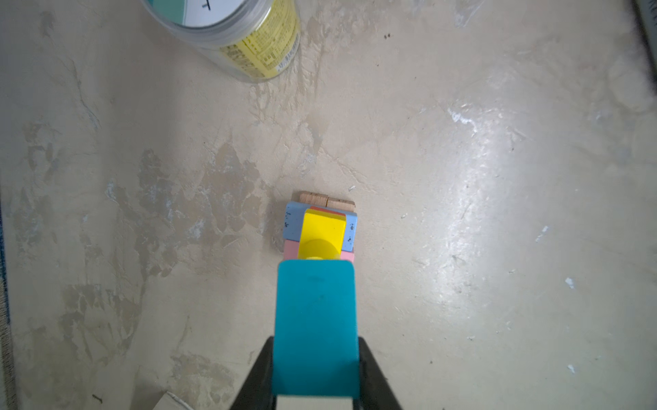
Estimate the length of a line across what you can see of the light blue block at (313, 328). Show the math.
Physical size ≈ 3.0 cm
Edges: (275, 328), (357, 329)
Apparent size = √((357 − 275)² + (329 − 328)²) = 82 px
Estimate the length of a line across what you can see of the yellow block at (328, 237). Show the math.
Physical size ≈ 3.0 cm
Edges: (301, 233), (343, 240)
Apparent size = √((343 − 301)² + (240 − 233)²) = 43 px
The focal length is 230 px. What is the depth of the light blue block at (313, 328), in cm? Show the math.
Depth = focal length × physical size / apparent size = 230 × 3.0 / 82 = 8.4 cm
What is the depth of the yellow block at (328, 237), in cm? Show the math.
Depth = focal length × physical size / apparent size = 230 × 3.0 / 43 = 16.0 cm
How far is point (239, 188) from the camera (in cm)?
22.7
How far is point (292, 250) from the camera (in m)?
0.20
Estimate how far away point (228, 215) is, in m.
0.23
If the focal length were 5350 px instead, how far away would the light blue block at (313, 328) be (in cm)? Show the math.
Depth = focal length × physical size / apparent size = 5350 × 3.0 / 82 = 195.7 cm
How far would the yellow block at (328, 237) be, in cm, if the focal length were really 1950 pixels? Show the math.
Depth = focal length × physical size / apparent size = 1950 × 3.0 / 43 = 136.0 cm
